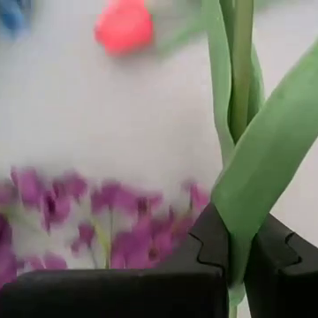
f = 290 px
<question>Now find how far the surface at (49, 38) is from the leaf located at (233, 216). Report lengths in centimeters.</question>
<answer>Around 25.3 centimeters.</answer>
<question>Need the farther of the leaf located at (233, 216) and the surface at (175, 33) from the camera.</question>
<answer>I think the surface at (175, 33).</answer>
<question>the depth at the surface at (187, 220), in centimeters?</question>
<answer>About 25.4 centimeters from the camera.</answer>
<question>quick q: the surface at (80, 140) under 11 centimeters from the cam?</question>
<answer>no</answer>
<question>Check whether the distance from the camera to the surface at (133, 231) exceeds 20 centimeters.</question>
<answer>yes</answer>
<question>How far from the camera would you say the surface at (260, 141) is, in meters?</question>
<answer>Estimated at 0.070 meters.</answer>
